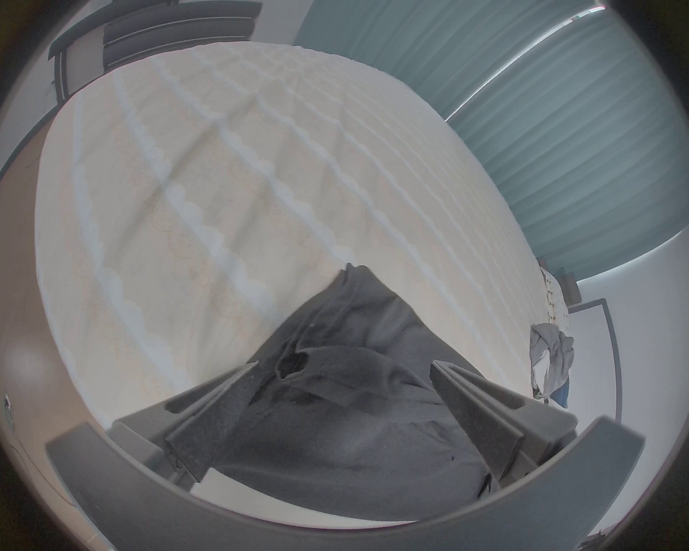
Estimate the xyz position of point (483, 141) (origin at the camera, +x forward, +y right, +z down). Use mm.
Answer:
(893, 937, -909)

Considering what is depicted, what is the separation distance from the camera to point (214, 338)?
10.1cm

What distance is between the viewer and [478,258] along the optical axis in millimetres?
310

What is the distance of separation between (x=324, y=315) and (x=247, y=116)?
0.239 m

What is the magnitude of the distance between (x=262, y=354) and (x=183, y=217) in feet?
0.383

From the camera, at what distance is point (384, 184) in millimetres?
230

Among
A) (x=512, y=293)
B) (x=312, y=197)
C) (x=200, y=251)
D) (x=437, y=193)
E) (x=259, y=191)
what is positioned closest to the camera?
(x=200, y=251)

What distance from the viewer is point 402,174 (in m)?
0.263

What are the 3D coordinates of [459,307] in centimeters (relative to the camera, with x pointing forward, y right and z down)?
(23.2, 16.1, 4.4)

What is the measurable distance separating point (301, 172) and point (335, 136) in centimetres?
9.9

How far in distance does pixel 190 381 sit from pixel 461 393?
0.481 feet

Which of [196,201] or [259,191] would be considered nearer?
[196,201]

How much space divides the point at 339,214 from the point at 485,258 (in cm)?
34.1

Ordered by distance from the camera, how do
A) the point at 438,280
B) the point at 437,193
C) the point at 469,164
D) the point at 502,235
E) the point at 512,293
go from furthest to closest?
the point at 469,164 → the point at 502,235 → the point at 512,293 → the point at 437,193 → the point at 438,280

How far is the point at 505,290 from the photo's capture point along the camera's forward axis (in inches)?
13.78

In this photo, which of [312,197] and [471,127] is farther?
[471,127]

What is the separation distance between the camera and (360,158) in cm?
22.6

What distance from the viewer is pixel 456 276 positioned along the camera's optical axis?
9.82 inches

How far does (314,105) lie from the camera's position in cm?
22.4

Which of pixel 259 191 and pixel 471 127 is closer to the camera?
pixel 259 191

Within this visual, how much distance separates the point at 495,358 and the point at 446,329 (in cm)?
16.2

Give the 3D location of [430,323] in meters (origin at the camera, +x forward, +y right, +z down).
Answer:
(0.195, 0.097, 0.054)

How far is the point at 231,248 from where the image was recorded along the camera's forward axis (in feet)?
0.400
